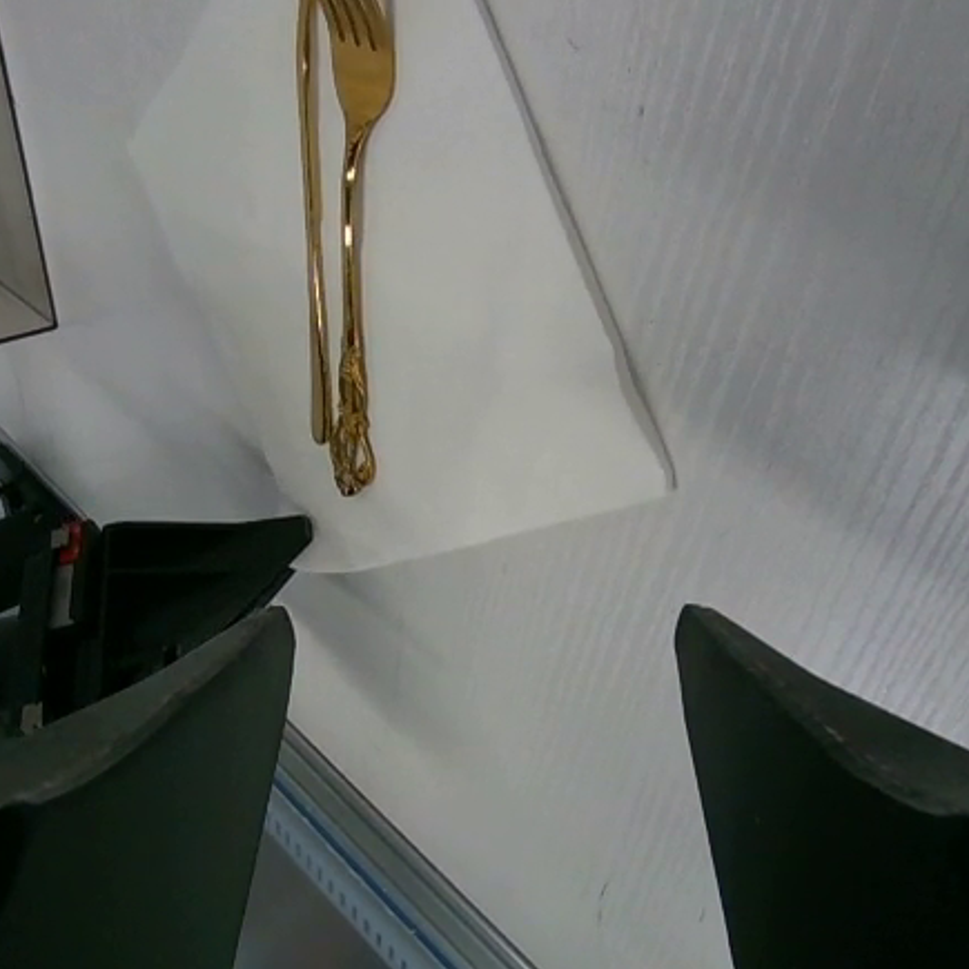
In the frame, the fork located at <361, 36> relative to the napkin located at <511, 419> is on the left.
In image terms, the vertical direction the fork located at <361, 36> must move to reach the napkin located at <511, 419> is down.
